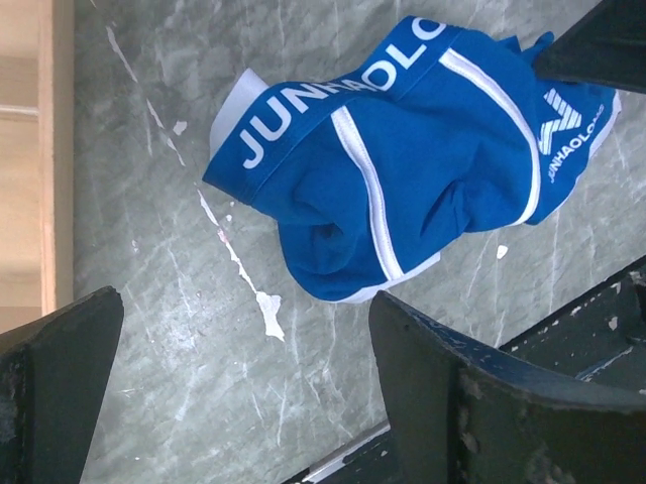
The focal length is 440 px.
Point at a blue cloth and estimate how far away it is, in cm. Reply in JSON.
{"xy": [397, 156], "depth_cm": 21.7}
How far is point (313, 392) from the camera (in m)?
0.309
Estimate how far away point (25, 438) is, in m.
0.088
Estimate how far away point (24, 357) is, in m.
0.088
